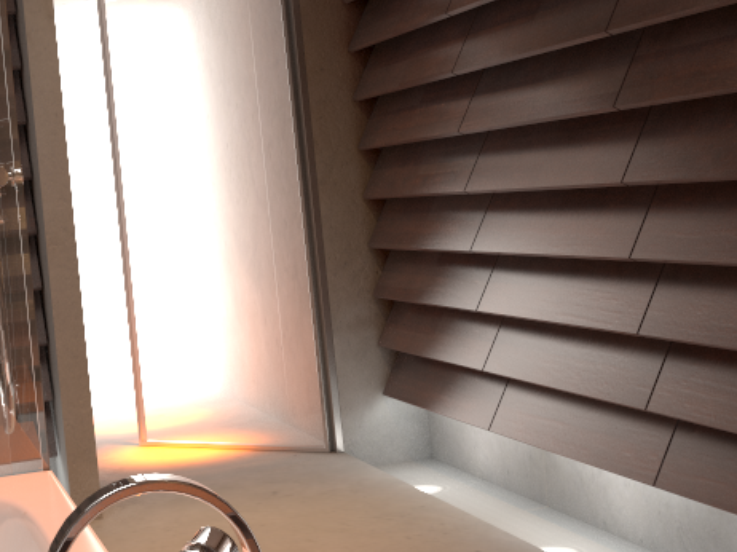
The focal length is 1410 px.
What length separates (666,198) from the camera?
11.7ft

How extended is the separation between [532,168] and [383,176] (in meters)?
1.26

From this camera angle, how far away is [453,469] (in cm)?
534

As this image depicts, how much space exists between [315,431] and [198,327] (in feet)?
2.16

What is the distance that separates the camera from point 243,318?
5.63 meters

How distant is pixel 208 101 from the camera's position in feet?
18.4

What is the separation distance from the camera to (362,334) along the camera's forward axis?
5484 millimetres

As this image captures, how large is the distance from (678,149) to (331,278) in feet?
7.28

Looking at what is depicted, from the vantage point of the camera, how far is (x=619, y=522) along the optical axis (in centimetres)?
424

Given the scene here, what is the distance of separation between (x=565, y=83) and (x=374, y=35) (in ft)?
4.54

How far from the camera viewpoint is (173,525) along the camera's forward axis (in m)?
4.50

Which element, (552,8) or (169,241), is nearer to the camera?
(552,8)

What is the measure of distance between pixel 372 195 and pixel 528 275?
3.81 feet

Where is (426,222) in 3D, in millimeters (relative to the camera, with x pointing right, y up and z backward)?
(202, 189, -4996)

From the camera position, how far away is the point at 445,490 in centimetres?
501

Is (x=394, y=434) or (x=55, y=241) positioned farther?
(x=394, y=434)

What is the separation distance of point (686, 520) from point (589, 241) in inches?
30.4

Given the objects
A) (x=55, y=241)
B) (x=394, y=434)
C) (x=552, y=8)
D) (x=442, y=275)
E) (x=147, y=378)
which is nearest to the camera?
(x=552, y=8)

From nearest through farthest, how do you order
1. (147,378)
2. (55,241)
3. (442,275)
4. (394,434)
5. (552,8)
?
(552,8), (55,241), (442,275), (394,434), (147,378)

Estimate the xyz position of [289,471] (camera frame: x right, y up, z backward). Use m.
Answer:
(-0.29, -0.70, -5.20)

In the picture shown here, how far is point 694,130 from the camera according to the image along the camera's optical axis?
3385 mm

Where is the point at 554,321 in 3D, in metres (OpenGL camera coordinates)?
(0.52, -0.12, -4.06)

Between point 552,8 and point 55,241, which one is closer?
point 552,8
